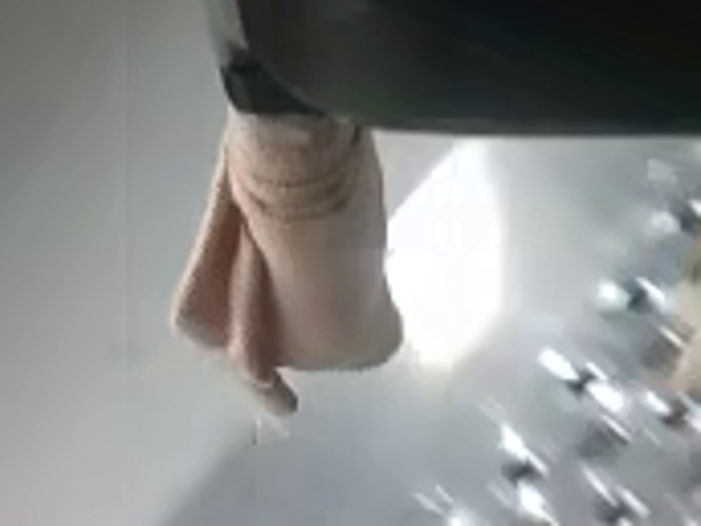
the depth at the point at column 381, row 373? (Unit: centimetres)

Roughly 24.0 cm from the viewpoint.

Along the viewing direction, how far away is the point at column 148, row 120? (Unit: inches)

I'd say 64.4 in.

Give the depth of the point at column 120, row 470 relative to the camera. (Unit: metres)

The point at column 120, row 470 sits about 1.260 m away.

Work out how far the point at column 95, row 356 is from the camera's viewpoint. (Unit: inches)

It's roughly 54.4 in from the lens.

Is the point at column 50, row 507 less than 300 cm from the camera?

yes

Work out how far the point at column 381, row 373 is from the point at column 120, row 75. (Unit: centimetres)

approx 155.5 cm

